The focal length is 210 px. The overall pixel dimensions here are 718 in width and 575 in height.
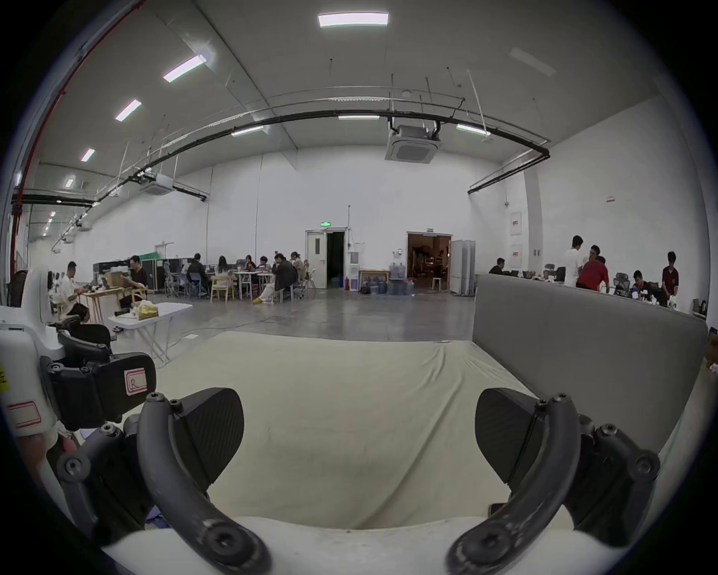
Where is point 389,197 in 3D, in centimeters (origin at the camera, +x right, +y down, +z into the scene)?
(97.7, -288.8, 638.9)

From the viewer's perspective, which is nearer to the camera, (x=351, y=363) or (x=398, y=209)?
(x=351, y=363)

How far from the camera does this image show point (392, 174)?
625.8 cm

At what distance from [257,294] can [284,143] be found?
462.1 cm

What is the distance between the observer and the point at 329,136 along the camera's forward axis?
5484 mm

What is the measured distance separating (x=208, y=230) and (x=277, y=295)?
174.18 inches

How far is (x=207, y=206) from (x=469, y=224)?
9458 millimetres

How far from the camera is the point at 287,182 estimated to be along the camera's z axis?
20.812 ft

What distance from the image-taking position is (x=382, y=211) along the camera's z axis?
21.224 ft

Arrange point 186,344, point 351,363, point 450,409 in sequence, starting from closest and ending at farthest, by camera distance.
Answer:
point 450,409 → point 351,363 → point 186,344

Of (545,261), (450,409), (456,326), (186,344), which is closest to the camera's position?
(450,409)

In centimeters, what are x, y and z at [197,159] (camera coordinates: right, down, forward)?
(-589.0, -468.4, 530.8)

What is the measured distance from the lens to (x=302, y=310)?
13.960 feet

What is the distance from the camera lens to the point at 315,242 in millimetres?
6727

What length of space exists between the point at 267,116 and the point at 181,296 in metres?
5.507

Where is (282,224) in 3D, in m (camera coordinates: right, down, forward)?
(-2.530, -2.105, 6.519)

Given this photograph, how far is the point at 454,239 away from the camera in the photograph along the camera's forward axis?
6.384 meters

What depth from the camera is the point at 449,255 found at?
21.669 ft

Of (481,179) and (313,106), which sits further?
(481,179)

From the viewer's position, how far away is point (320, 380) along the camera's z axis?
0.950 metres

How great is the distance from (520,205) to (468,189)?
1863mm

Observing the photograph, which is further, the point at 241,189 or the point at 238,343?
the point at 241,189

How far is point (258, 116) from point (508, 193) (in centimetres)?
800.3
